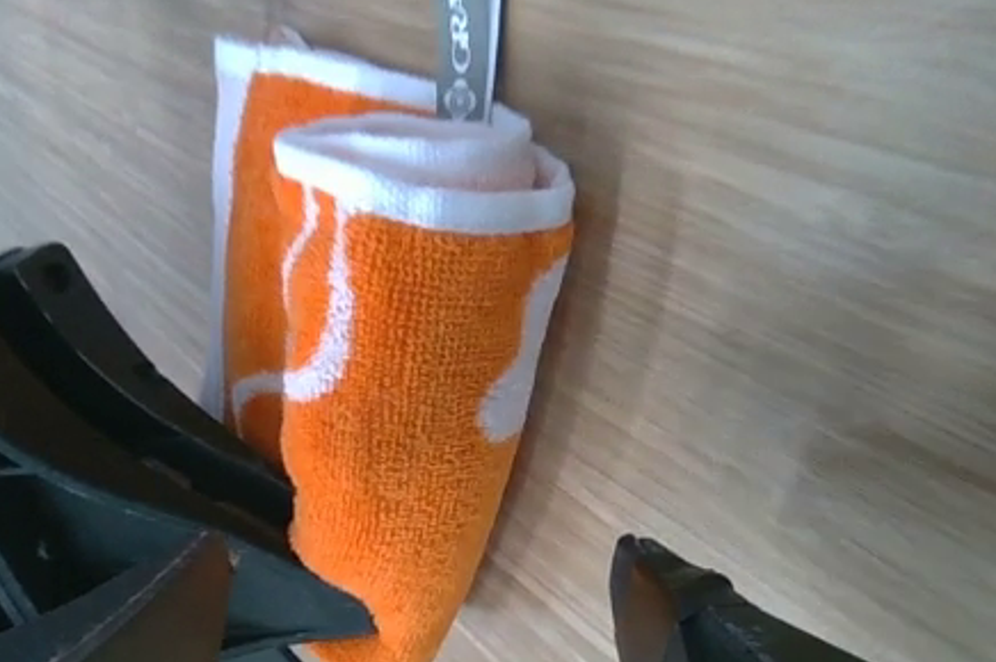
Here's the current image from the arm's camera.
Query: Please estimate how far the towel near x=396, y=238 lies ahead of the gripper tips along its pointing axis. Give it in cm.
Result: Roughly 4.2 centimetres ahead of the tips.
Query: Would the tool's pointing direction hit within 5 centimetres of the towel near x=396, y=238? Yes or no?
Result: yes
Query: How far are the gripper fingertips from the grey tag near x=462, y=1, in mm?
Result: Close to 107 millimetres.
